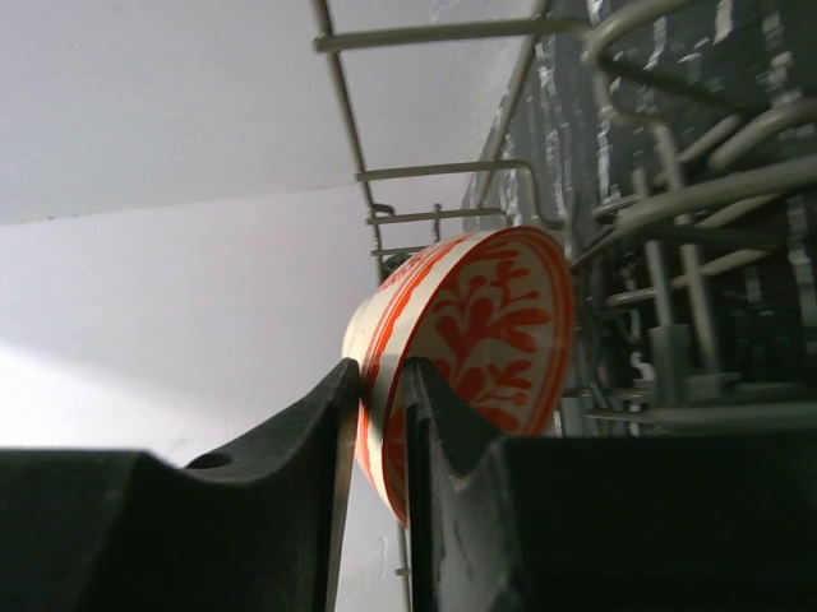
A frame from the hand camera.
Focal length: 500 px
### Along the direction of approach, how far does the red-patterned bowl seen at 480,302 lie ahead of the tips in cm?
roughly 3.3 centimeters

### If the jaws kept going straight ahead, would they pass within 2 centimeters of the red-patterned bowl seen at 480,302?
no

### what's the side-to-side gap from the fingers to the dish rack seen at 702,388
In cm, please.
8.4 centimeters right

